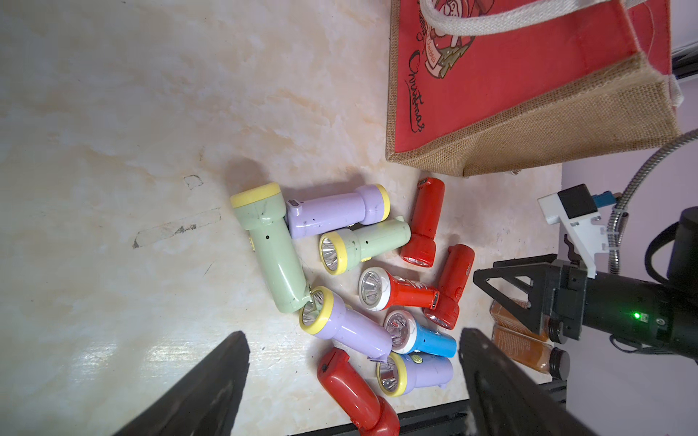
1. Measured only along the gripper's pointing direction, how far away from the fingertips is the lilac flashlight near (321, 215)? A rough figure will do. Tell me briefly.
163 mm in the pointing direction.
2. The lilac flashlight near (321, 215): left or right of the hand? Tell me briefly.
Hmm, left.
3. To get the tool pointing straight at the red flashlight near (369, 411), which way do I go and by how much? A rough figure will do. Answer in a sentence.
That's 20 mm right and 227 mm down.
4. which direction should the robot hand go, and how much, to face the bag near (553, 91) straight on
A rough figure will do. Tell me briefly.
Just 159 mm right and 79 mm up.
